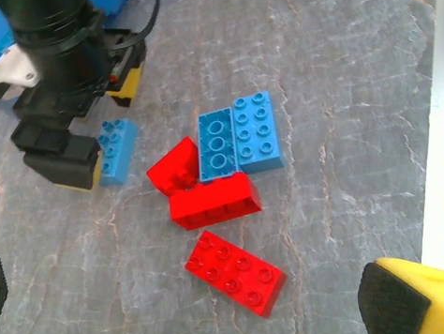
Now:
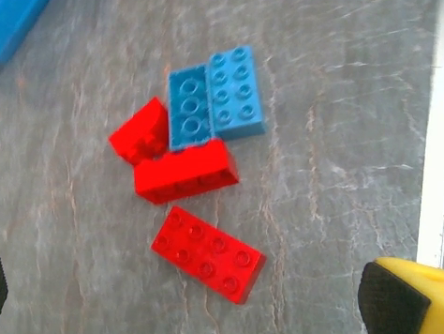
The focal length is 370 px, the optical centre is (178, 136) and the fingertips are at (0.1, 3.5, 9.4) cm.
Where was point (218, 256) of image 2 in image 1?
[243, 273]
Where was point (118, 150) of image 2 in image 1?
[155, 183]
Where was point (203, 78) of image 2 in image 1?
[228, 119]
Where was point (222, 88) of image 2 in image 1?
[244, 128]
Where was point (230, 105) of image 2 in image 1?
[252, 142]
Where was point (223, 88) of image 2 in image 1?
[245, 128]
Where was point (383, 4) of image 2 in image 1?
[384, 52]
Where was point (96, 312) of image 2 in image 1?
[137, 327]
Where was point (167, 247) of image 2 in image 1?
[198, 266]
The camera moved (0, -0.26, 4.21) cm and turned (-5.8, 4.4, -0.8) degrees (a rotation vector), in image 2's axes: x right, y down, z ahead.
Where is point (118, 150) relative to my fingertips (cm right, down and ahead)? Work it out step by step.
Same point in image 1: (155, 183)
Lens distortion: small
Without the rotation = (155, 183) rotated by (5.8, -4.4, 0.8) degrees = (126, 145)
Shift in x = 126 - 118 = 8 px, too small to triangulate
Depth ≈ 25.9 cm
Right of the camera = (x - centre x) · depth / focal length = (118 - 178) · 25.9 / 370 = -4.2 cm
Down from the camera = (y - centre y) · depth / focal length = (150 - 136) · 25.9 / 370 = 1.0 cm
Offset = (right, down, depth) - fingertips = (-4.2, 1.0, 25.9) - (0.1, 3.5, 9.4) = (-4.3, -2.5, 16.5) cm
Would the fingertips close on that exact spot? no
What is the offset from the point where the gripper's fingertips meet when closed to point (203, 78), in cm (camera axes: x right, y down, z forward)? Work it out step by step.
Same point in image 1: (228, 119)
Lens distortion: small
Without the rotation = (228, 119) rotated by (5.8, -4.4, 0.8) degrees = (200, 82)
Shift in y = 82 - 78 = 4 px, too small to triangulate
Depth ≈ 27.4 cm
Right of the camera = (x - centre x) · depth / focal length = (203 - 178) · 27.4 / 370 = 1.9 cm
Down from the camera = (y - centre y) · depth / focal length = (78 - 136) · 27.4 / 370 = -4.3 cm
Offset = (right, down, depth) - fingertips = (1.9, -4.3, 27.4) - (0.1, 3.5, 9.4) = (1.8, -7.8, 18.0) cm
Would the fingertips close on that exact spot? no
